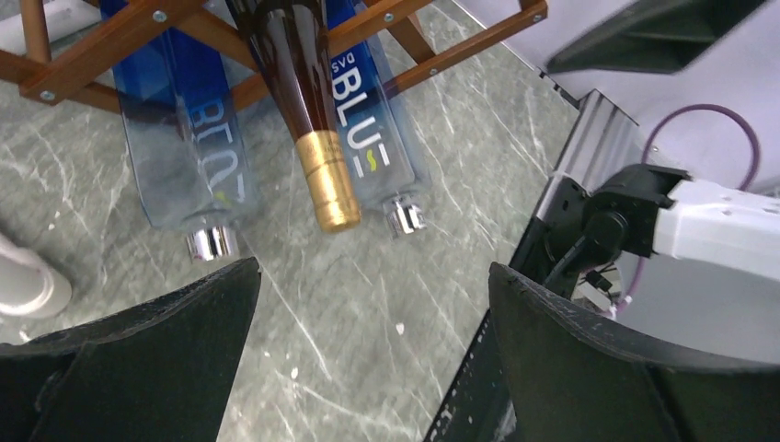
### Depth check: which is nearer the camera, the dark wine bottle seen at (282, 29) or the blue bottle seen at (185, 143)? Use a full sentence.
The nearer to the camera, of the dark wine bottle seen at (282, 29) and the blue bottle seen at (185, 143), is the dark wine bottle.

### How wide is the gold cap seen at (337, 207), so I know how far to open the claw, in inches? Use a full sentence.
A grasp on the gold cap seen at (337, 207) requires a jaw opening of about 1.0 inches.

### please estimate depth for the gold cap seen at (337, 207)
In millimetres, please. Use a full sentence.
From where the picture was taken, the gold cap seen at (337, 207) is about 250 millimetres away.

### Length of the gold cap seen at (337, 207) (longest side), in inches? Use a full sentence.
The object referred to as the gold cap seen at (337, 207) is roughly 2.5 inches long.

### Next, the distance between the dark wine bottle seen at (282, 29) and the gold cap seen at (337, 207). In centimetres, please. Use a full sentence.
The distance from the dark wine bottle seen at (282, 29) to the gold cap seen at (337, 207) is 12.2 centimetres.

